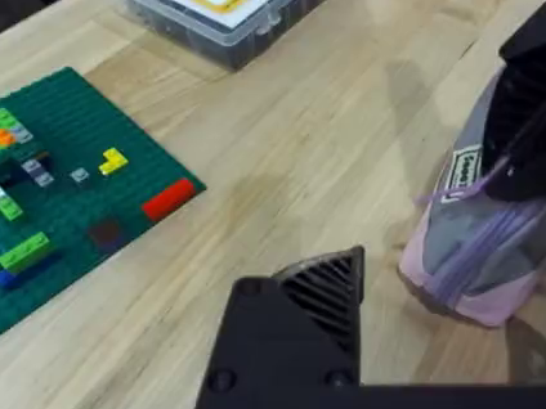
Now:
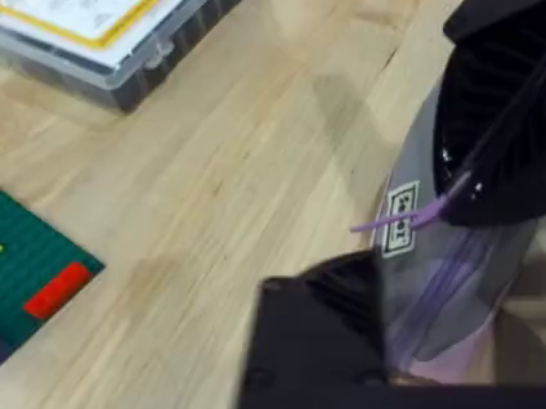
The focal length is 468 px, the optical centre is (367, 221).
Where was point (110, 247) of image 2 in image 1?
[211, 174]
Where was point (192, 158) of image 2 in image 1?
[285, 113]
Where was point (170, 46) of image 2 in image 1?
[278, 19]
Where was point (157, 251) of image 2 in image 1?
[250, 182]
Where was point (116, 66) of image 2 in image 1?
[234, 28]
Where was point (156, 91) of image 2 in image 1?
[261, 56]
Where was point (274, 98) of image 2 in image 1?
[360, 72]
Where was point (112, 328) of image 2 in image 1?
[208, 237]
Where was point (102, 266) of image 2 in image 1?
[204, 188]
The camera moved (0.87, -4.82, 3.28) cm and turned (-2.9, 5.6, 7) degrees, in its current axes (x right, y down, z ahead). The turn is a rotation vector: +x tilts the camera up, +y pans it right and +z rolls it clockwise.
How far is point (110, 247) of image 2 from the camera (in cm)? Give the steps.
Same point in image 1: (211, 174)
Lens distortion: small
With the camera's turn undone = (211, 174) rotated by (2.9, -5.6, -7) degrees = (151, 171)
Parallax in y = 171 - 247 = -76 px
Pixels from centre = 171 - 221 = -50 px
Depth = (focal length * move down - pixels from centre * move ahead) / parallax = (468 * (-4.82) - (-50) * 3.28) / (-76) = (-2255.76 - (-164)) / (-76) = -2091.76 / (-76) = 27.5 cm
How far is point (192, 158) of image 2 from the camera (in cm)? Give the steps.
Same point in image 1: (285, 113)
Lens distortion: small
With the camera's turn undone = (285, 113) rotated by (2.9, -5.6, -7) degrees = (221, 99)
Parallax in y = 99 - 158 = -59 px
Pixels from centre = 99 - 221 = -122 px
Depth = (focal length * move down - pixels from centre * move ahead) / parallax = (468 * (-4.82) - (-122) * 3.28) / (-59) = (-2255.76 - (-400.16)) / (-59) = -1855.6 / (-59) = 31.5 cm
